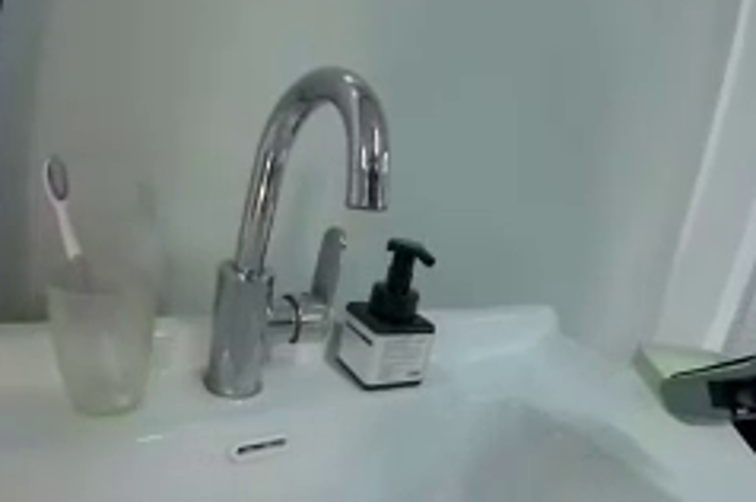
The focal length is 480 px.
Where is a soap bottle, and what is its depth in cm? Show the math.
Position in the image: (382, 338)
Endpoints: (374, 390), (403, 243)
Size in the image = √((403 - 374)² + (390 - 243)²) = 150 px
Physical size ≈ 13.9 cm
Depth = focal length · physical size / size in the image = 480 · 13.9 / 150 = 44.5 cm
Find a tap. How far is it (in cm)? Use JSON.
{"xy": [246, 316], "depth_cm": 35.9}
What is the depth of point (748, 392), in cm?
25.7
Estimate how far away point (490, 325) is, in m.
0.655
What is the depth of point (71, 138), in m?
0.389
